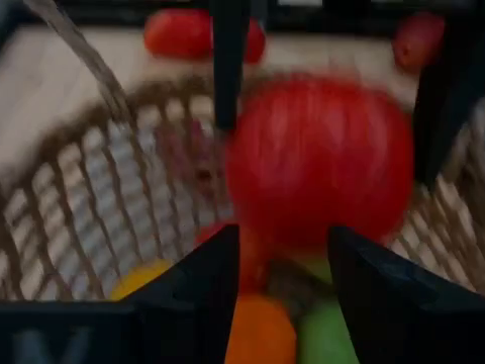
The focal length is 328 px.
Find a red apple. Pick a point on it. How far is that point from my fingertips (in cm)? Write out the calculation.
Where the fingertips would meet: pixel (291, 242), depth ≈ 11.0 cm
Red apple: pixel (318, 161), depth ≈ 11.8 cm
Forward = object depth - fingertip depth = 11.8 - 11.0 = 0.8 cm
Right of the fingertips ≈ 1.1 cm
Down from the fingertips ≈ -2.8 cm
Straight-line distance = √(forward² + right² + down²) = √(0.8² + 1.1² + (-2.8)²) = 3.1 cm
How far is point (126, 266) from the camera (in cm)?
31.4
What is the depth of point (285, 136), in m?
0.122
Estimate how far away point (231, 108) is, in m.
0.130
